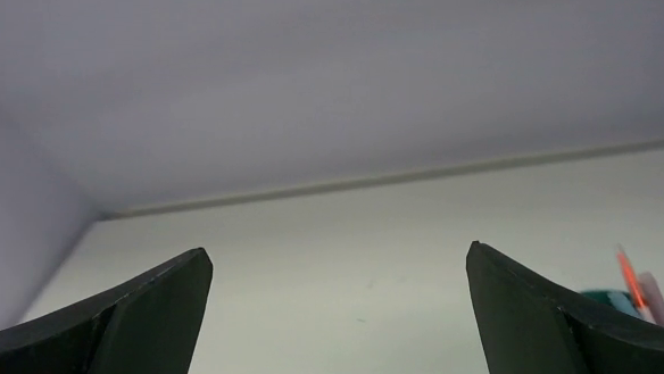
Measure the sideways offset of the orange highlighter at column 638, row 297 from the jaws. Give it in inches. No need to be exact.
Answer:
right 9 in
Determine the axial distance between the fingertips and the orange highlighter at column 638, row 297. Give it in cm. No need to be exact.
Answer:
approximately 8 cm
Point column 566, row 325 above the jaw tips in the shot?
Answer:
no
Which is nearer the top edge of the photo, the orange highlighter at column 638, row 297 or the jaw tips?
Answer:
the jaw tips
